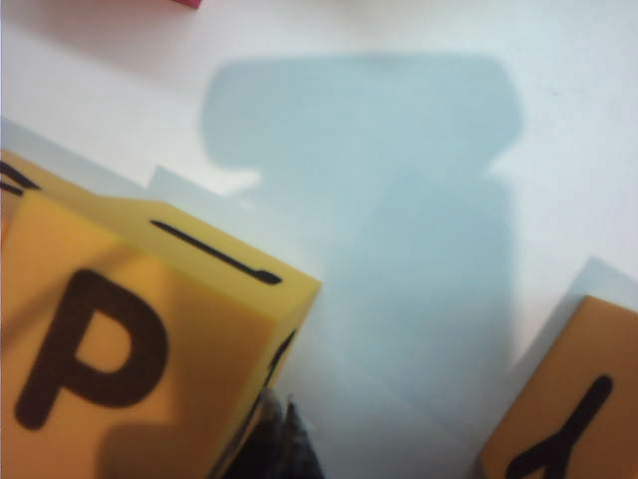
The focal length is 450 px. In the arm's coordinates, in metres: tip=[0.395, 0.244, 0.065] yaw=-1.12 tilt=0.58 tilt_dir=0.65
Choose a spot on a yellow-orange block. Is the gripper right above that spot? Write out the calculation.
Yellow-orange block: pixel (120, 350)
Where the gripper would land: (307, 376)
Offset right in the image ≈ -0.023 m
Offset up in the image ≈ 0.018 m
Image right, in the arm's axes = (cos(yaw), sin(yaw)) = (cos(-1.12), sin(-1.12)) = (0.436, -0.900)
Image up, in the arm's axes = (-sin(yaw), cos(yaw)) = (0.900, 0.436)
Move = offset right · image right + offset up · image up = -0.023 · (0.436, -0.900) + 0.018 · (0.900, 0.436) = (0.006, 0.029) m
New position = tip + move = (0.395, 0.244) + (0.006, 0.029) = (0.401, 0.273) m
Length of the move = √(0.006² + 0.029²) = 0.030 m
Lined up (within 0.02 m)? 0.030 ≥ 0.02, so no
